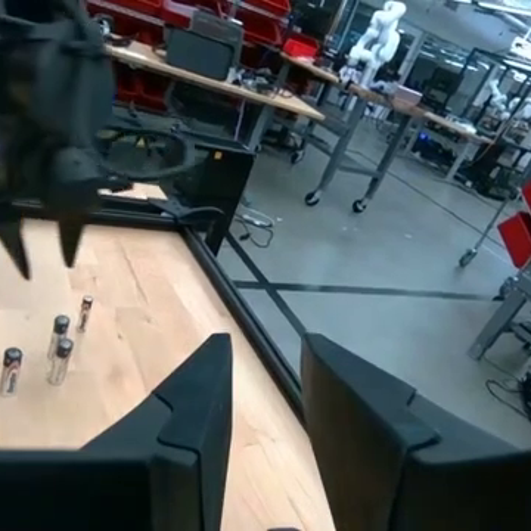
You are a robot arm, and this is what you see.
The z-distance from the camera to the battery located at column 14, row 354 is 15.6 inches.
Laterally, the battery located at column 14, row 354 lies away from the gripper tips by 7.2 inches to the left.
In the tool frame, the up-or-down offset from the tool line to the battery located at column 14, row 354 is 5.9 inches down.
